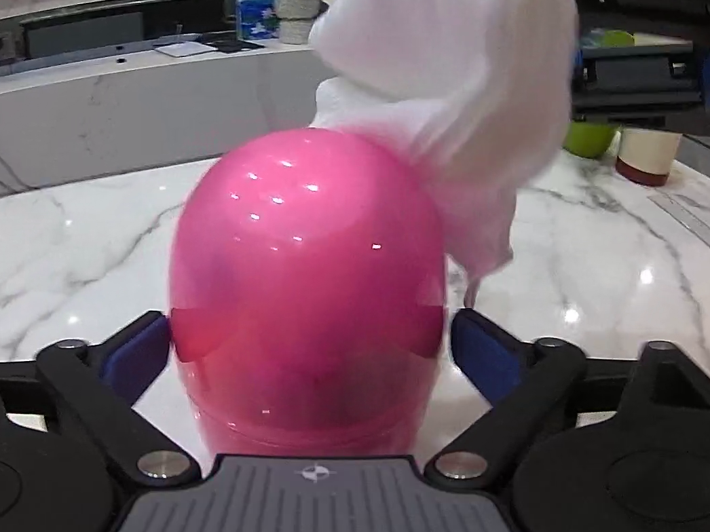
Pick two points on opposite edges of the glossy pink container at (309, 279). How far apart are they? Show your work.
Physical span: about 6.7 cm
Opposite edges: (168, 290), (444, 294)
Apparent span = sqrt((444 - 168)^2 + (294 - 290)^2) = 276 px
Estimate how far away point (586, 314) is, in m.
0.292
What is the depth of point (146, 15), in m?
1.549
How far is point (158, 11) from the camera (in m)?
1.557
